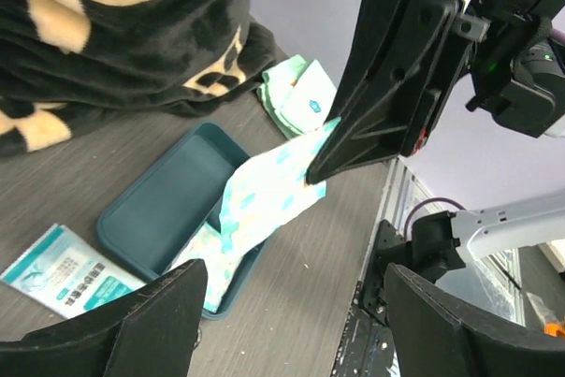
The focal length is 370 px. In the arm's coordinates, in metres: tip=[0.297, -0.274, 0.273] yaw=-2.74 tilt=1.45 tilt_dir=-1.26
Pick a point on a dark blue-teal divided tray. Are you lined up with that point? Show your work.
Dark blue-teal divided tray: pixel (152, 220)
Spot straight below the gripper: (120, 359)
Gap right in the picture ≈ -0.003 m
Gap up in the picture ≈ 0.142 m
Picture right, in the arm's axes = (cos(yaw), sin(yaw)) = (cos(-2.74), sin(-2.74)) = (-0.920, -0.391)
Picture up, in the arm's axes = (-sin(yaw), cos(yaw)) = (0.391, -0.920)
Move = gap right · picture right + gap up · picture up = -0.003 · (-0.920, -0.391) + 0.142 · (0.391, -0.920) = (0.058, -0.129) m
Goal = tip + move = (0.297, -0.274) + (0.058, -0.129) = (0.355, -0.403) m
Length of the move = √(0.058² + (-0.129)²) = 0.141 m
Lined up (within 0.02 m)? 0.141 ≥ 0.02, so no
